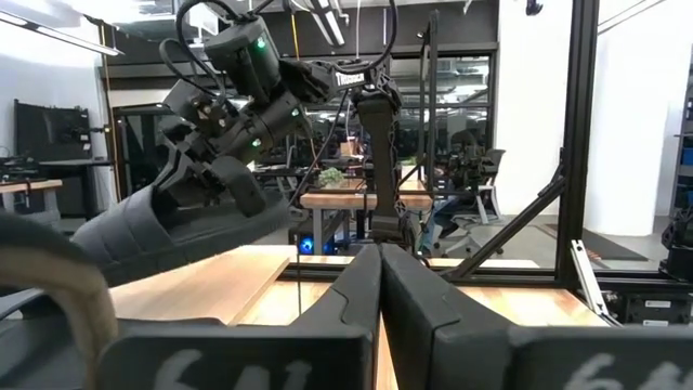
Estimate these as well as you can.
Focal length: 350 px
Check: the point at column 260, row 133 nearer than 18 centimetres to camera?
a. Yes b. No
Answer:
b
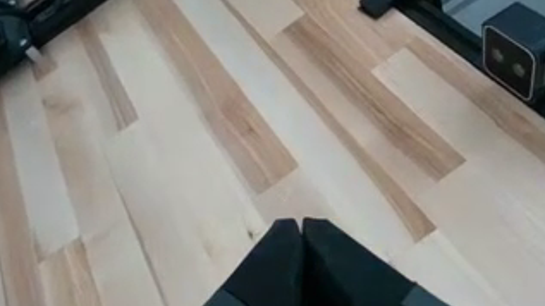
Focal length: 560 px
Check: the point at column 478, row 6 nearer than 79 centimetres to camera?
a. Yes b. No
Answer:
b
